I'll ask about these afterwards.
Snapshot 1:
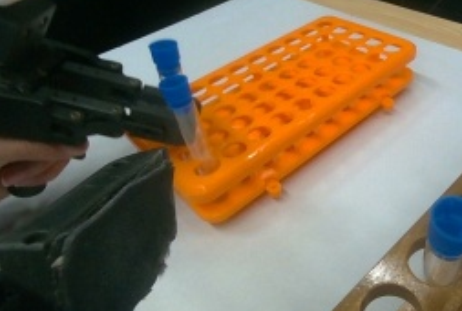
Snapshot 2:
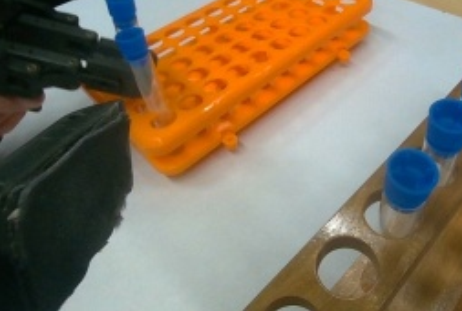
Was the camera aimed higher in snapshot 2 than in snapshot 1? No.
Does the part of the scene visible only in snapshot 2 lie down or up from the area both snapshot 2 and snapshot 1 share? Down.
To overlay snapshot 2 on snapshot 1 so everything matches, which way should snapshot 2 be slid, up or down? Down.
